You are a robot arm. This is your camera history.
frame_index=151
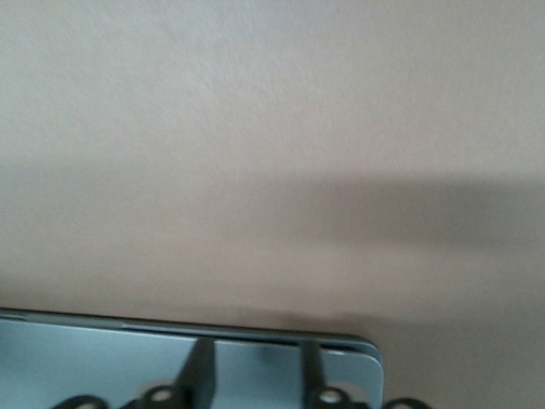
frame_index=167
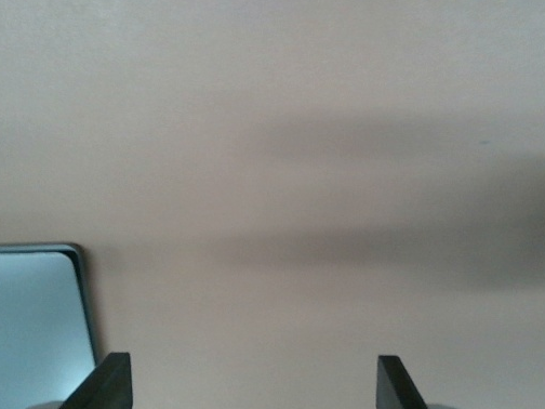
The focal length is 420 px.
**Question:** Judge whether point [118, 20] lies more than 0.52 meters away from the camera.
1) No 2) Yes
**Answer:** 1

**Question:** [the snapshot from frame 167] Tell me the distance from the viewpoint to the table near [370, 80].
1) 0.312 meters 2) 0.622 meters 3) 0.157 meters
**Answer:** 1

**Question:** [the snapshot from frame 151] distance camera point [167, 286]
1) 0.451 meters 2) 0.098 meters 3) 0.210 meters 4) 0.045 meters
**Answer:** 3

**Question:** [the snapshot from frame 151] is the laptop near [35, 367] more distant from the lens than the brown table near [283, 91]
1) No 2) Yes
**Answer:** 2

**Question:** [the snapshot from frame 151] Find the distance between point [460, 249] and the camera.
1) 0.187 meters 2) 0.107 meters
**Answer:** 1

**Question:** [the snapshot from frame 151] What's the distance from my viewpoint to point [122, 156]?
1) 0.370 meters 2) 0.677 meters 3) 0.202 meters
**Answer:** 3

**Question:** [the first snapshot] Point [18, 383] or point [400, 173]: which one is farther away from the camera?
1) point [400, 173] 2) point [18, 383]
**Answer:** 2

